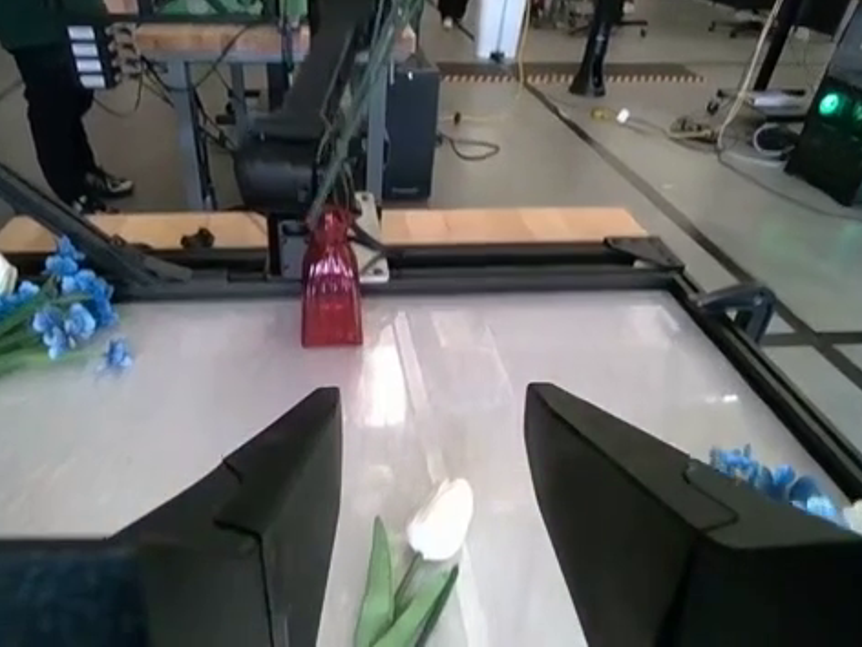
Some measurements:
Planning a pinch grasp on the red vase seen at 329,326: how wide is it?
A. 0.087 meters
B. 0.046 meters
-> B. 0.046 meters
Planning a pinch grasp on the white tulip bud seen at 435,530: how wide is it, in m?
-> 0.030 meters
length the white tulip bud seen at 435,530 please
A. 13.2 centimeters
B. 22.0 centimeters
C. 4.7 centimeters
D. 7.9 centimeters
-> C. 4.7 centimeters
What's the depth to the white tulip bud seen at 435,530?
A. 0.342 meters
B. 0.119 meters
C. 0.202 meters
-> A. 0.342 meters
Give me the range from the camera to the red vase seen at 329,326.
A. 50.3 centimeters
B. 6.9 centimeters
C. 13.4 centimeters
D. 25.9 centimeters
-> A. 50.3 centimeters
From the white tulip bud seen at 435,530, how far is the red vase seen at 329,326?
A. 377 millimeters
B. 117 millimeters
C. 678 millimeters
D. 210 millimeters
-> D. 210 millimeters
